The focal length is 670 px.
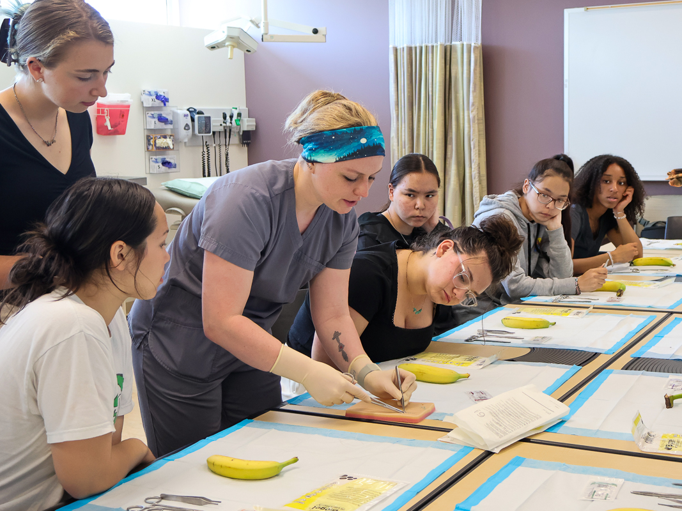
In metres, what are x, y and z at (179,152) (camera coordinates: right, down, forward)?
(-1.19, -0.77, 4.97)

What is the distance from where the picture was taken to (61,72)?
140 centimetres

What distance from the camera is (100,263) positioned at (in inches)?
43.7

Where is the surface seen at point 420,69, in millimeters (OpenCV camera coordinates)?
(586, -1361, 4880)

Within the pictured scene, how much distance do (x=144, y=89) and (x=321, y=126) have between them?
364cm

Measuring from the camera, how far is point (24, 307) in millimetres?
1065

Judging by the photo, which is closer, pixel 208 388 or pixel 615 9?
pixel 208 388

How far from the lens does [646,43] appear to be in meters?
4.55

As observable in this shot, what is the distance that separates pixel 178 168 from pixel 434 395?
390 cm

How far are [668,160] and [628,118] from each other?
0.40m

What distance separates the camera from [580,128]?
4770mm

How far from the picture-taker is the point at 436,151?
4.88m

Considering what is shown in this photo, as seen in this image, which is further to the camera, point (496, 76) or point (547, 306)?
point (496, 76)

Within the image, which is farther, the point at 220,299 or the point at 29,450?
the point at 220,299

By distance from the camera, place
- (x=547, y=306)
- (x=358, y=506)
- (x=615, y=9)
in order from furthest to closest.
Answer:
(x=615, y=9) > (x=547, y=306) > (x=358, y=506)

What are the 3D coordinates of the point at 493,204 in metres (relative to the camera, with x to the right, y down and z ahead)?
(0.60, -0.20, 2.60)

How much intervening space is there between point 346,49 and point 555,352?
4.06 meters

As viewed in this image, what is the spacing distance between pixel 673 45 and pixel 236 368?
423 centimetres

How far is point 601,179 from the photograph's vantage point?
325 cm

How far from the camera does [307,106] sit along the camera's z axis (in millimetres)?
1394

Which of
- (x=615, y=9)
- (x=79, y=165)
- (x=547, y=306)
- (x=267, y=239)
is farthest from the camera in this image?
(x=615, y=9)

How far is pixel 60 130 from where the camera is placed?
1.61m

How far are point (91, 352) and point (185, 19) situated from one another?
5.10m
